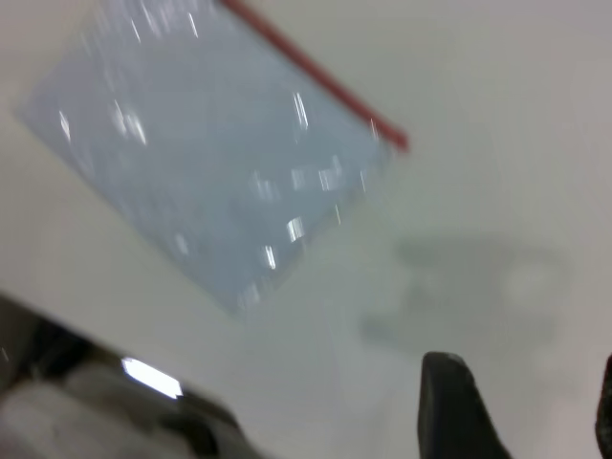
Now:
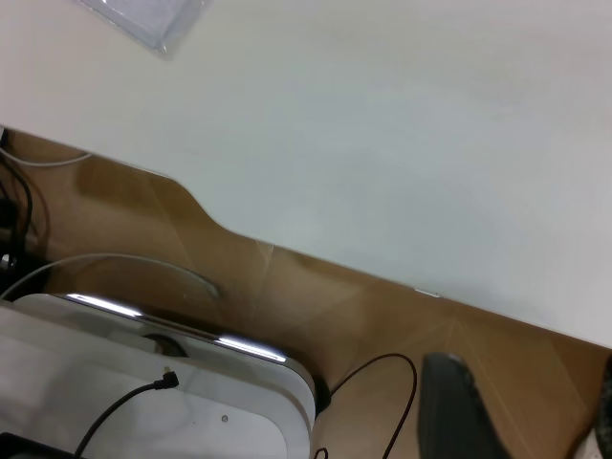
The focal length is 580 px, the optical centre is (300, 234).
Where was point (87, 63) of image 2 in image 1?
[181, 329]
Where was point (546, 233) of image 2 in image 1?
out of view
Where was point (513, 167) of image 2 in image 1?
out of view
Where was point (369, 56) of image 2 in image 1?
[394, 365]
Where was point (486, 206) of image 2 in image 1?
out of view
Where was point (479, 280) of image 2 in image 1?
out of view
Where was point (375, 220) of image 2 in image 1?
out of view
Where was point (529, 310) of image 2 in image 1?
out of view
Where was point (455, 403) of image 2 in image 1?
on the gripper
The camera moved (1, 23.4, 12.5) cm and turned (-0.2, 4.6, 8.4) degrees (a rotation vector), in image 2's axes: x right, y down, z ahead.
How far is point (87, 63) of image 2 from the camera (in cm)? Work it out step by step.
In image 1: (181, 329)
Lens distortion: small
With the camera's turn undone = (181, 329) rotated by (0.2, -4.6, -8.4) degrees = (147, 349)
Parallax in y = 349 - 63 = 286 px
Pixels from centre = 349 - 234 = 115 px
Depth = (focal length · move down - pixels from centre · move ahead) / parallax = (580 · 23.4 - 115 · 12.5) / 286 = (13572 - 1437.5) / 286 = 12134.5 / 286 = 42.4 cm
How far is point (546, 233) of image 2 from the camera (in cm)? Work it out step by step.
In image 1: out of view, so can't triangulate
Depth ≈ 40.8 cm
